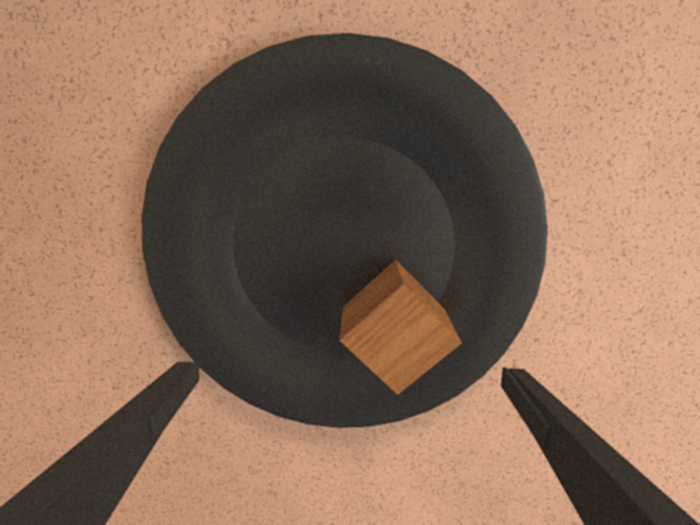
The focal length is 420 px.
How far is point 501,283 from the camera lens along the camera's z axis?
23.9cm

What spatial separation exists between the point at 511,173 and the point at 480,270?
5.6cm

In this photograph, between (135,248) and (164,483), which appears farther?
(164,483)

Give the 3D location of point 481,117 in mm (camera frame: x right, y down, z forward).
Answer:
(67, -74, 212)

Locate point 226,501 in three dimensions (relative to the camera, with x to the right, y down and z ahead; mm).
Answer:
(-90, 174, 303)

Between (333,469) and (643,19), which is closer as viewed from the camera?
(643,19)

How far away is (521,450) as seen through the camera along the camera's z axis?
0.936 feet

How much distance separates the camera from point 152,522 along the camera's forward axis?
31.0 centimetres

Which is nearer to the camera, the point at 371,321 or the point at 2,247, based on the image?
the point at 371,321

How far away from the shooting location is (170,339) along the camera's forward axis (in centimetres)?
26.7

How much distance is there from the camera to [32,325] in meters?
0.266

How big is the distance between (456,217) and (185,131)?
153 mm

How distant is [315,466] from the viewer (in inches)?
11.53

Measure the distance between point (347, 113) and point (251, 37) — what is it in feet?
0.208

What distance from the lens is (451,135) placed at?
21.7cm

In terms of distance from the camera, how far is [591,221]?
24.0 cm

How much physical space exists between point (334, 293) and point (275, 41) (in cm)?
14.2
